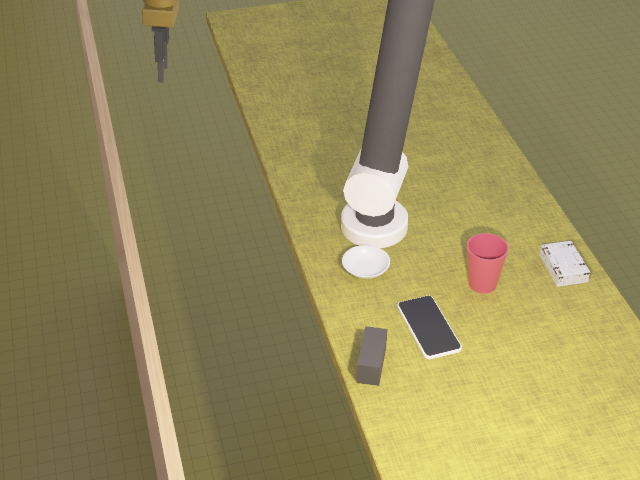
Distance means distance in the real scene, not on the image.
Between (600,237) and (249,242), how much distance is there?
3.787 feet

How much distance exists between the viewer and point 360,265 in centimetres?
204.6

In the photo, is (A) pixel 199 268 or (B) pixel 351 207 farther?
(A) pixel 199 268

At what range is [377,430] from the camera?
174.5 cm

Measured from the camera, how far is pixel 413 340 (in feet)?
6.234

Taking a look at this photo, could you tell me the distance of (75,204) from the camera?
3656 mm

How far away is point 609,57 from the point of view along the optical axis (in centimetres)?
438.7

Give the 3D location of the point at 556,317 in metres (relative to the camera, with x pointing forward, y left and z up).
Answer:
(1.944, -0.430, -0.141)

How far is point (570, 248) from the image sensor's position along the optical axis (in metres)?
2.048

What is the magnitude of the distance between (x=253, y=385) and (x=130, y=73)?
1.762m

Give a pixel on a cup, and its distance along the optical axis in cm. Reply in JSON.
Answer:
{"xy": [485, 261], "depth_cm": 192.6}

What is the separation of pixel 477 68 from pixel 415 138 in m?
2.050

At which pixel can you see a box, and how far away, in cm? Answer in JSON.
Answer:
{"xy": [564, 263], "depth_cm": 201.5}

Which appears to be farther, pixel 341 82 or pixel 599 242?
pixel 599 242

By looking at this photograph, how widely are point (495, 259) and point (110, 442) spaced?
139.0 cm

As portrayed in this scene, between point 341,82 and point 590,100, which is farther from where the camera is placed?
point 590,100

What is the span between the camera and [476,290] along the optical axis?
1.992m

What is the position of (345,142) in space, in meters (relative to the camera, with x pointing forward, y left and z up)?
(2.362, -0.056, 0.215)

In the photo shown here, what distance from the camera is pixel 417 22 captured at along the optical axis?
1783 millimetres
